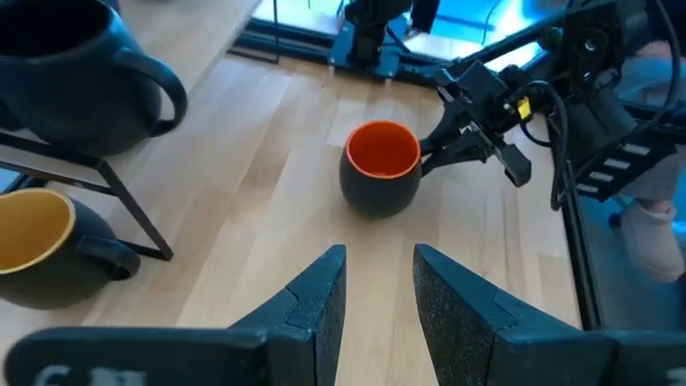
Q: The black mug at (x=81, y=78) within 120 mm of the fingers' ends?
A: no
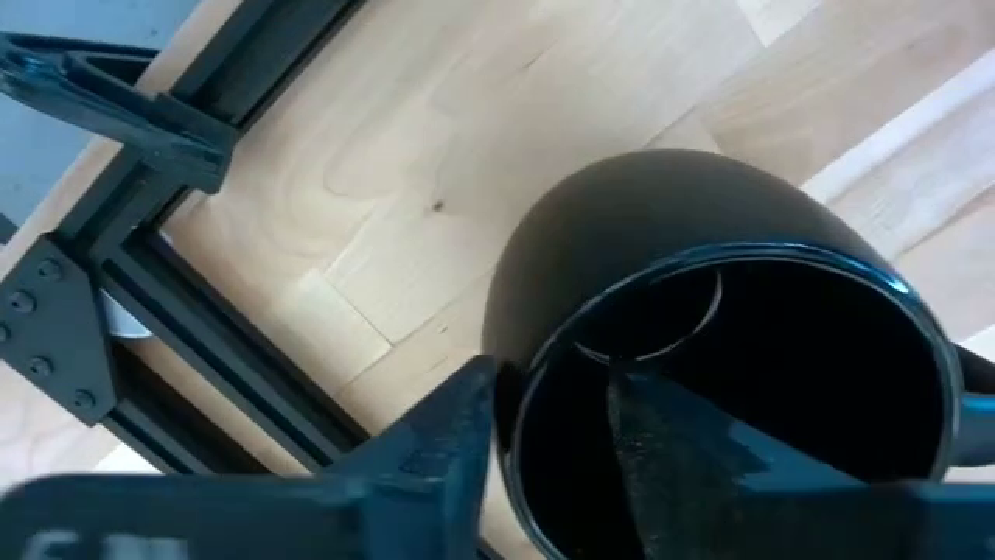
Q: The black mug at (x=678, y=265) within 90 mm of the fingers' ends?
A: yes
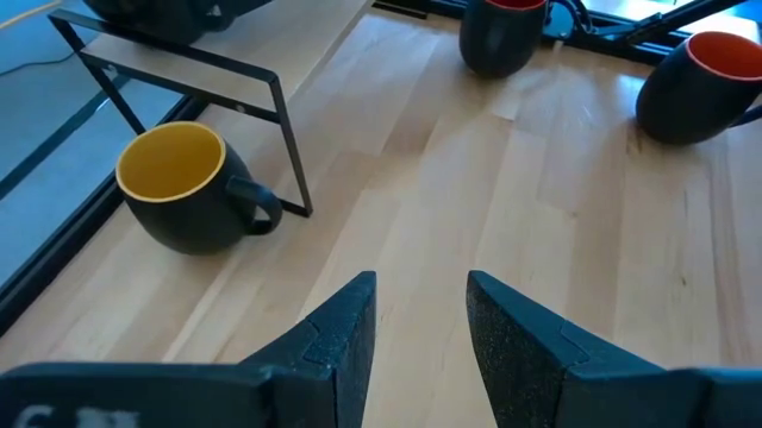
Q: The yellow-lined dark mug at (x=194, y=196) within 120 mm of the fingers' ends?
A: no
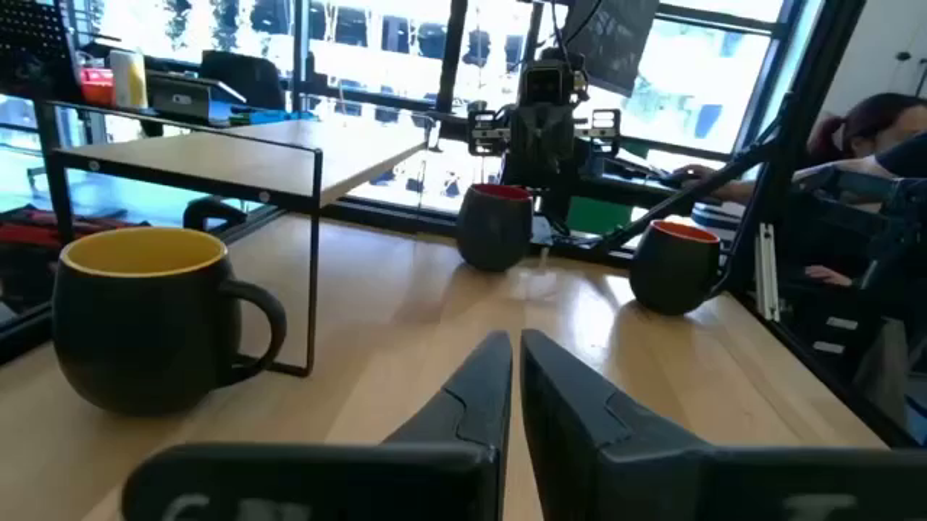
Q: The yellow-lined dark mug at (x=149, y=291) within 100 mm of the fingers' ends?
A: no
